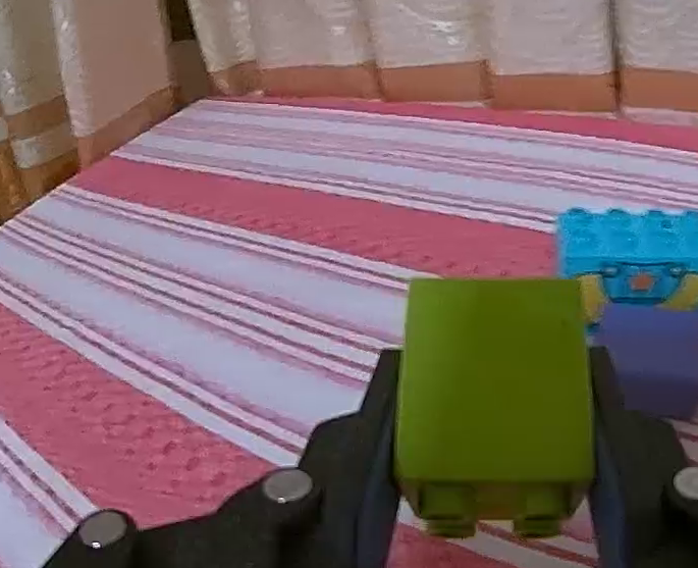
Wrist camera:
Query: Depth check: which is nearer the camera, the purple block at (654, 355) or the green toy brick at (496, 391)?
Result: The green toy brick
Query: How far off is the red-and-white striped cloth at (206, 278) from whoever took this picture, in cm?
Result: 32.2cm
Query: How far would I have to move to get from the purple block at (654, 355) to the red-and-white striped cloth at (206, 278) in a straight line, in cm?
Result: 22.1cm
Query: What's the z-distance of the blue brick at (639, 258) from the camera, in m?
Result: 0.208m
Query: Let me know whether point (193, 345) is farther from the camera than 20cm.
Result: Yep
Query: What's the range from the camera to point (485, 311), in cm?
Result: 10.4cm
